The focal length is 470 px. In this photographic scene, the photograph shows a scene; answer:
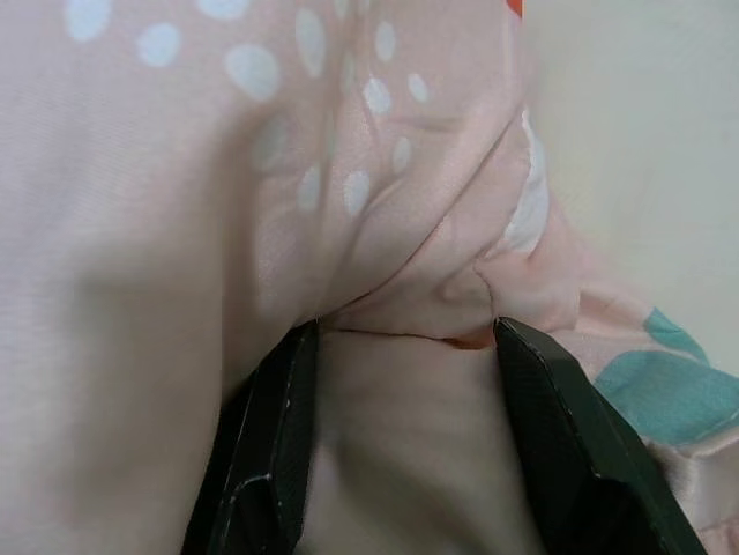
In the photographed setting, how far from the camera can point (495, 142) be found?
10.4cm

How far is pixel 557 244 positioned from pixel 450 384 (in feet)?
0.17

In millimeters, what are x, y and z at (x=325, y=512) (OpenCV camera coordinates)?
(-9, 44, 85)

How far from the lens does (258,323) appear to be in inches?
2.83

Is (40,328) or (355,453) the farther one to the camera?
(355,453)

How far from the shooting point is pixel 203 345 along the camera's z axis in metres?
0.06

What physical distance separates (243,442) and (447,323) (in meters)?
0.06

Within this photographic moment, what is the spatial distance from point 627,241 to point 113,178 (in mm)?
131

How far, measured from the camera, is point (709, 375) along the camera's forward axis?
101 mm

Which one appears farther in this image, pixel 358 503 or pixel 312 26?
pixel 358 503

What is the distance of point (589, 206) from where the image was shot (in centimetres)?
14.1

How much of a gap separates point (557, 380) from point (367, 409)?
0.125 ft

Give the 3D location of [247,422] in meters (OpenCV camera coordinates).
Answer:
(-0.018, 0.022, 0.068)

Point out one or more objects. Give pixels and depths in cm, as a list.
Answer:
- cover (404, 289): 10.1 cm

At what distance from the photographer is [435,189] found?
0.302ft

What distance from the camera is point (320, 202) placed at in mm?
70

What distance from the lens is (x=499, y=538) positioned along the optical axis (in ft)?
0.26

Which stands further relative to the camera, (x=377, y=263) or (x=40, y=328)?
(x=377, y=263)
